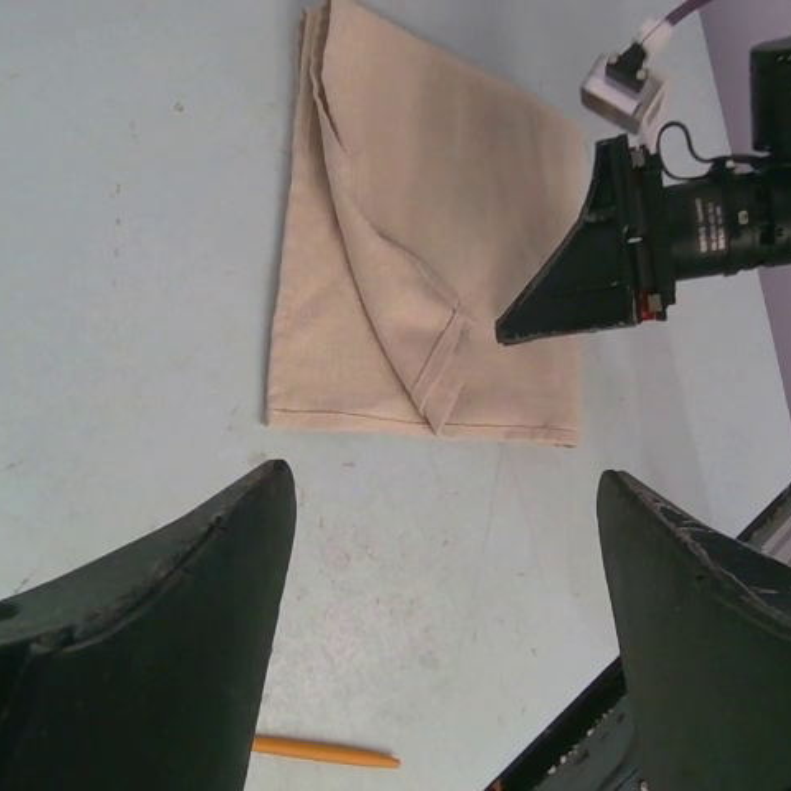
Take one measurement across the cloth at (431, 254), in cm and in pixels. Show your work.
True span ~ 26.3 cm
Opposite edges: (421, 436), (444, 52)
Span in pixels = sqrt((444 - 421)**2 + (436 - 52)**2) = 385 px
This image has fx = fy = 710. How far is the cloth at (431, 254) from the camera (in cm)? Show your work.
Distance = focal length * true span / span in pixels = 710 * 26.3 / 385 = 48.5 cm
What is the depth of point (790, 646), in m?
0.07
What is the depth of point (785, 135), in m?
0.37
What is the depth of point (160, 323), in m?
0.35
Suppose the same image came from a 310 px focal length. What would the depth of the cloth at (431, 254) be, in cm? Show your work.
Distance = focal length * true span / span in pixels = 310 * 26.3 / 385 = 21.2 cm
